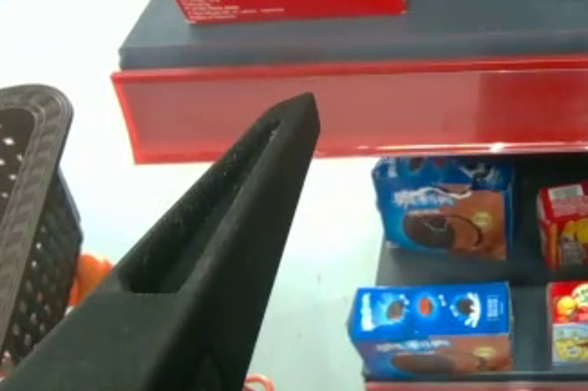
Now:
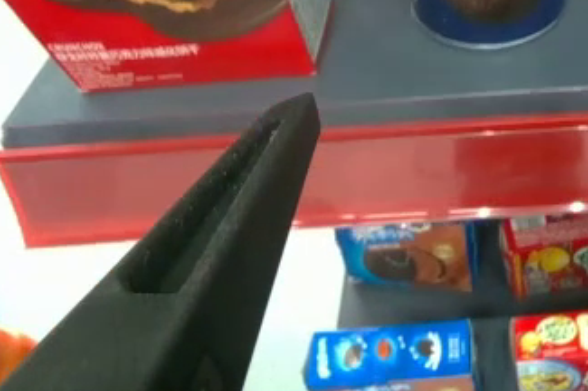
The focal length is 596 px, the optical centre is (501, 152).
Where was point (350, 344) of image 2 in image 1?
[392, 300]
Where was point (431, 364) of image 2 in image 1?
[471, 322]
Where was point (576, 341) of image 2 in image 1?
out of view
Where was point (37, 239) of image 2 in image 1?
[144, 156]
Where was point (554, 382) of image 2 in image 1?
[587, 347]
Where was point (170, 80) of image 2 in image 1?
[272, 14]
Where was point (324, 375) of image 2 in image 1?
[368, 328]
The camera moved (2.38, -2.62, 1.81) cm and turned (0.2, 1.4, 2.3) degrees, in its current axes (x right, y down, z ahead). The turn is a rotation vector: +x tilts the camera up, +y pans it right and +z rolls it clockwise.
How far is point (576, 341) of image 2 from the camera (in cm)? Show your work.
In image 1: out of view, so can't triangulate
Depth by eye ≈ 48.0 cm
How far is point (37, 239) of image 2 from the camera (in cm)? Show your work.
In image 1: (144, 156)
Lens distortion: too large to triangulate
Depth by eye ≈ 23.4 cm
